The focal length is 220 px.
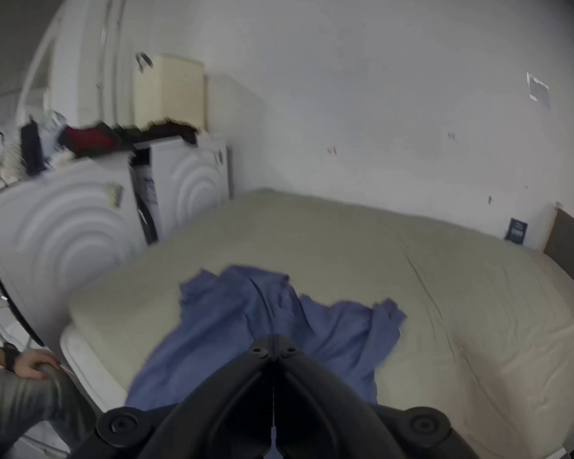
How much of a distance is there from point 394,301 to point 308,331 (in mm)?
218

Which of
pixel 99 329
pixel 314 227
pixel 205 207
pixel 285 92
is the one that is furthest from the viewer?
pixel 285 92

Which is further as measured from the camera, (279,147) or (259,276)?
(279,147)

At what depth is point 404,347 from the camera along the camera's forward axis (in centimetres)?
32.2

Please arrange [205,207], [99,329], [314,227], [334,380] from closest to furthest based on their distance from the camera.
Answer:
1. [334,380]
2. [99,329]
3. [314,227]
4. [205,207]

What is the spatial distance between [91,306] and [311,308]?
471 millimetres

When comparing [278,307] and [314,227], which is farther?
[314,227]

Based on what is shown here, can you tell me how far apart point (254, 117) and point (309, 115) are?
0.319 meters

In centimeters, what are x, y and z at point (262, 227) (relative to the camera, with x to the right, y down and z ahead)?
(-7.8, -0.8, 67.7)

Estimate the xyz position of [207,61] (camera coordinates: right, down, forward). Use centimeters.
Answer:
(-46.6, -105.3, 102.5)

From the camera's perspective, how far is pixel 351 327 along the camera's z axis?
35.4 cm

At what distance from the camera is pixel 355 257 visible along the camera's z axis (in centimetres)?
56.6

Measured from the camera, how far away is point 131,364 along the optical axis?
242 mm

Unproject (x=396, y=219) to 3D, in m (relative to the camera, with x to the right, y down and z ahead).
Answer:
(0.457, -0.045, 0.838)

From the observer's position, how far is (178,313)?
1.173ft

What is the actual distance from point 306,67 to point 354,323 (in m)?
1.167

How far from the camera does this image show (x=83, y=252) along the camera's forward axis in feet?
1.341

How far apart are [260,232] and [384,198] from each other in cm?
80.4

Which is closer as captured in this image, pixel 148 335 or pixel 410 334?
pixel 148 335

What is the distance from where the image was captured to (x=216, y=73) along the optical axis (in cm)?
105.3

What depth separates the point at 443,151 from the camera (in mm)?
911

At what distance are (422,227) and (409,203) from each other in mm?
336

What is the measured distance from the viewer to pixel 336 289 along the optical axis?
0.452m
